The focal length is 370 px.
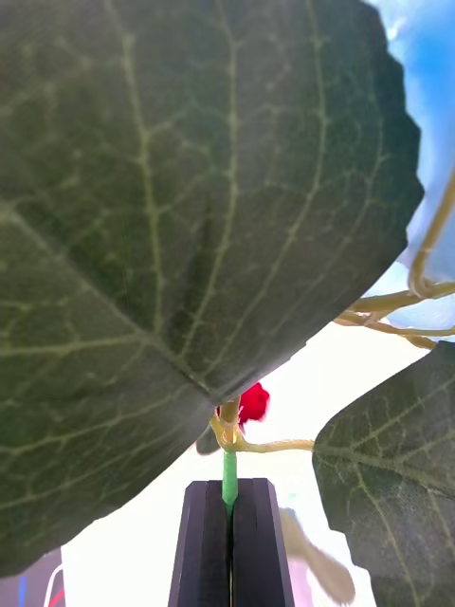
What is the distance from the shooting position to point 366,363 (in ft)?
1.463

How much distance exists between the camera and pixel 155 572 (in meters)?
0.405

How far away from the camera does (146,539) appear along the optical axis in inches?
17.52

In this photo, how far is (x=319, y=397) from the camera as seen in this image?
0.449 metres

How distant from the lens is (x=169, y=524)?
44.2cm

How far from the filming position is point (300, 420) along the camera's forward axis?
44.0cm

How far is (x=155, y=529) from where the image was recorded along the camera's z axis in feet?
1.470

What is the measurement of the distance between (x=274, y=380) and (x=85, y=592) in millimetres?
344

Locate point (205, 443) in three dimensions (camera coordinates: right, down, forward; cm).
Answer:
(-2.3, 18.6, 49.9)

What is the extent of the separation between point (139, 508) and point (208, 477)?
0.111 metres

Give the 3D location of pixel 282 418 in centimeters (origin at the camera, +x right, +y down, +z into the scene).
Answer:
(7.3, 14.1, 46.0)

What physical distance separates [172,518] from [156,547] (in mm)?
34

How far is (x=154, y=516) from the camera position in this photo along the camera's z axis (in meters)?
0.464

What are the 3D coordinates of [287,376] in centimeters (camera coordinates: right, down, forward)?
(8.8, 9.7, 50.8)

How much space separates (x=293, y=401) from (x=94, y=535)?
0.328 m

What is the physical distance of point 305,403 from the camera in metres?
0.456
